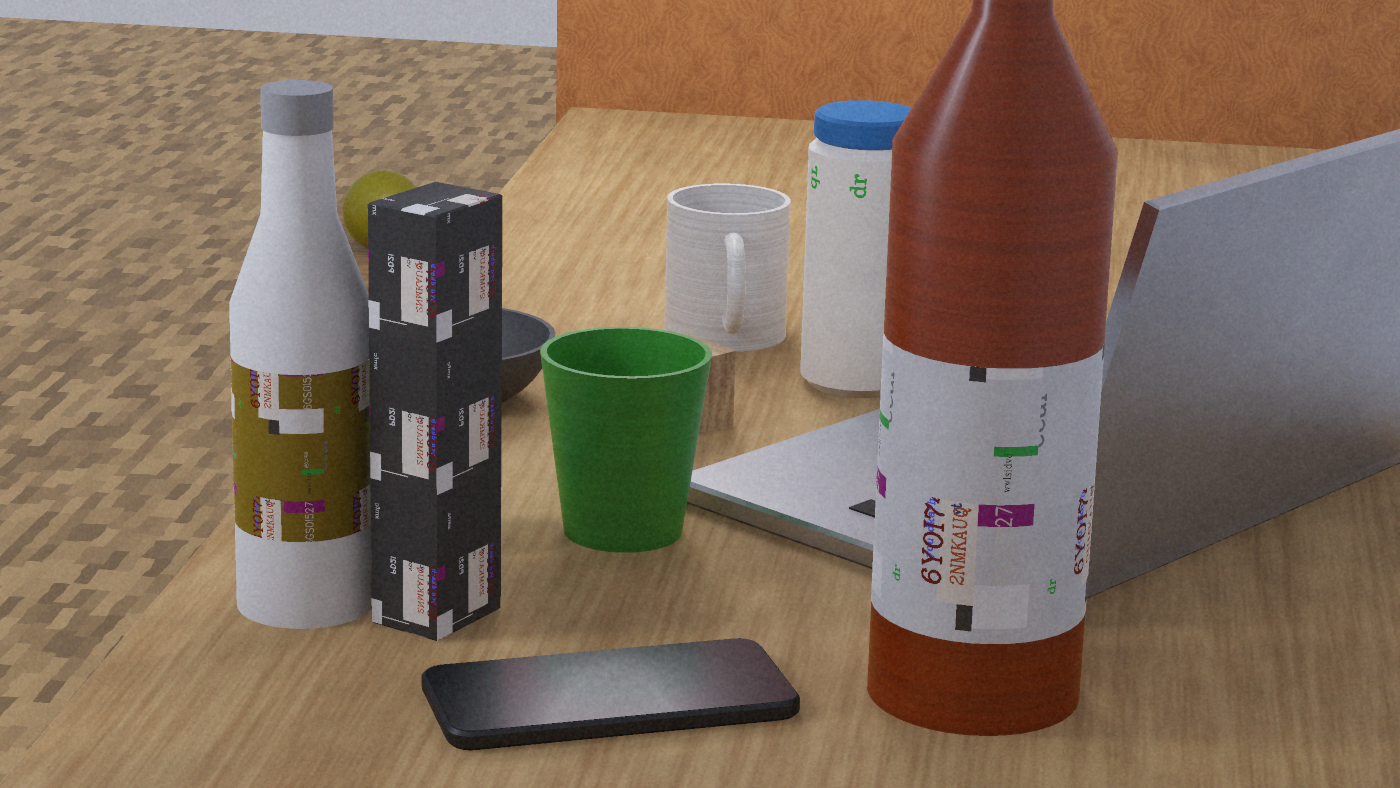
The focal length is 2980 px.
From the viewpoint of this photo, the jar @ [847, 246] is 1.57 m away.
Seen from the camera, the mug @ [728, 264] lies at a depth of 1.63 m.
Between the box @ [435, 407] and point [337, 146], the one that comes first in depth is the box @ [435, 407].
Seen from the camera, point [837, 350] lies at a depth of 1.59 m.
